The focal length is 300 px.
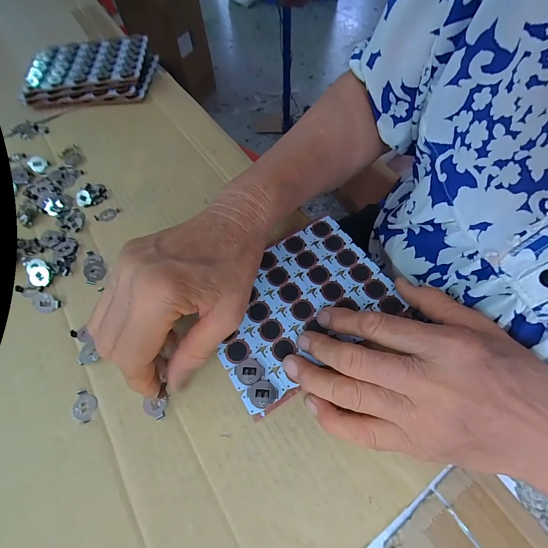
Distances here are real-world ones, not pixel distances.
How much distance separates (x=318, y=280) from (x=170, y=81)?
365 millimetres

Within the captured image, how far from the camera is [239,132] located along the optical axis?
1.617 meters

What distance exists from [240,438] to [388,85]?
30.6 centimetres

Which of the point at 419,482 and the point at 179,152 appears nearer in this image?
the point at 419,482

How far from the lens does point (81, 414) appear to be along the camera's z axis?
210mm

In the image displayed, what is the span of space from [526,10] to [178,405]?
314 millimetres

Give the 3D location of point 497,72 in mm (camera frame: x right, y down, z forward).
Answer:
(137, -123, 182)

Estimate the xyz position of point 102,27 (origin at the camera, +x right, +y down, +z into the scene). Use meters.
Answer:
(-0.288, -0.413, 0.499)

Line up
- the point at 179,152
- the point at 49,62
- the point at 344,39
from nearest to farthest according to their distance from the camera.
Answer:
the point at 179,152
the point at 49,62
the point at 344,39

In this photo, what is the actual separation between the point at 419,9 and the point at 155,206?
10.66 inches

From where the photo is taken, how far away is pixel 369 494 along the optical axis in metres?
0.182

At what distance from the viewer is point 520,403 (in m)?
0.160

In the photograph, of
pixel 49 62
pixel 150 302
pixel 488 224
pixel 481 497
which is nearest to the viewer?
pixel 150 302

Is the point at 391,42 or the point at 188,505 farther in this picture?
the point at 391,42

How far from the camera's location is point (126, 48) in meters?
0.403

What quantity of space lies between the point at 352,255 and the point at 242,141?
1.510 metres

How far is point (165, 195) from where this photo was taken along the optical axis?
30.9 cm

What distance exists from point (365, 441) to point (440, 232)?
0.569ft

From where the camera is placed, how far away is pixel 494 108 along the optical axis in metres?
0.184

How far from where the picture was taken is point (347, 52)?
6.996 feet

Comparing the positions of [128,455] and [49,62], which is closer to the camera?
[128,455]

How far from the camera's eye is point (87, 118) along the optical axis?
0.378 metres

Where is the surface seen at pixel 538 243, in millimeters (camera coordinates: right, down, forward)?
(162, -19, 183)
